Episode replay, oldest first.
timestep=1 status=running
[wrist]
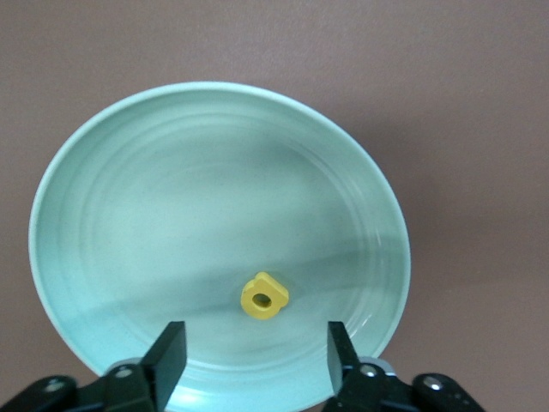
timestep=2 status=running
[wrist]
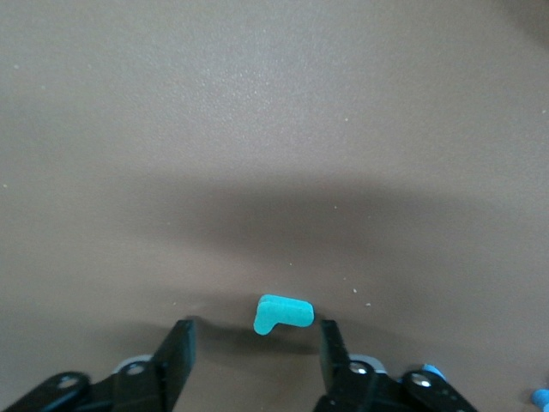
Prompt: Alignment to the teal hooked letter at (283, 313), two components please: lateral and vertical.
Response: right by 1.3 centimetres, up by 1.7 centimetres

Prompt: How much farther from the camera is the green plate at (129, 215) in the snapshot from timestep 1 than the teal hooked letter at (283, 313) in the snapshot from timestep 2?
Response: 3.7 centimetres

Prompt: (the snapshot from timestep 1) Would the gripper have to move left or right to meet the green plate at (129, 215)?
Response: left

